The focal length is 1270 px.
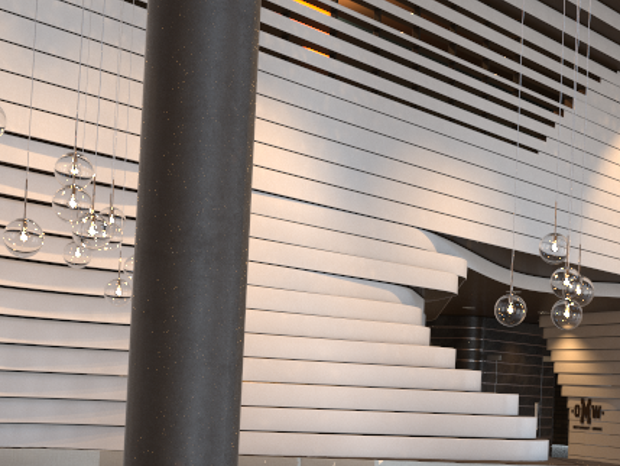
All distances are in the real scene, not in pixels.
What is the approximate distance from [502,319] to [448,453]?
10.5 ft

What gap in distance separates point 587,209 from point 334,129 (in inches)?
179

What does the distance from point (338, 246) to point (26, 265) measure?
284 cm

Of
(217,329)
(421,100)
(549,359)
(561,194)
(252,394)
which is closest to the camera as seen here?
(217,329)

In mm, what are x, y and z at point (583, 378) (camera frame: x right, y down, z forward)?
(4145, 2197, 18991)

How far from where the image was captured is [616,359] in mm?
18184

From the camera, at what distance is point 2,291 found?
27.8 ft

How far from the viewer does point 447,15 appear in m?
11.9

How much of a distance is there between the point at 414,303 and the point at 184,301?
7621 millimetres

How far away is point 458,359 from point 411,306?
10051mm

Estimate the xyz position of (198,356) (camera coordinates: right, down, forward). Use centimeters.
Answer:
(-35, 40, 411)

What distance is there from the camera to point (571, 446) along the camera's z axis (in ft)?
62.8

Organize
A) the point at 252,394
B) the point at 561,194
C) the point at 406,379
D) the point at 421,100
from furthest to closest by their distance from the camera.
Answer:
the point at 561,194 → the point at 421,100 → the point at 406,379 → the point at 252,394

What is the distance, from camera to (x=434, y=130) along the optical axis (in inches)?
458

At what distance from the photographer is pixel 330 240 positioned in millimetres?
10389

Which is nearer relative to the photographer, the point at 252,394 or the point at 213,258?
the point at 213,258

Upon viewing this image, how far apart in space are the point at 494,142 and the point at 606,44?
2.46m

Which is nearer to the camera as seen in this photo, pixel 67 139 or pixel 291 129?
pixel 67 139

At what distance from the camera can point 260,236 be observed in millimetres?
9735

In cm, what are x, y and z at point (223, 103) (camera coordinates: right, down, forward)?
(-28, -41, 422)

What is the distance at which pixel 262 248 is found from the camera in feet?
31.9

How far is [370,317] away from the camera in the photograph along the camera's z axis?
1049cm

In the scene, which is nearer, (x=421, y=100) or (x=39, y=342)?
(x=39, y=342)
